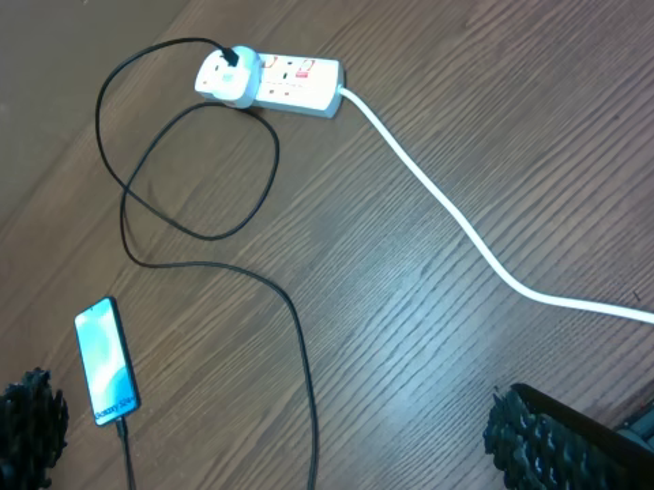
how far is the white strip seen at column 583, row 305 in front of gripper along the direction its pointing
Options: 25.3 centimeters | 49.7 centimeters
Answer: 25.3 centimeters
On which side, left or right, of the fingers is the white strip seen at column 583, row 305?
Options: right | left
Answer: right
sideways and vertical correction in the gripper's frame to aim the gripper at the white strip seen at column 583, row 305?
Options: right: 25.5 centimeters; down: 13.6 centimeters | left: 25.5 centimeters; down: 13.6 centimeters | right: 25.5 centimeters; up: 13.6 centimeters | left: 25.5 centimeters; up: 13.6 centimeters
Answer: right: 25.5 centimeters; down: 13.6 centimeters
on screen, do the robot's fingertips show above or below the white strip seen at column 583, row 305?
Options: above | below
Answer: below
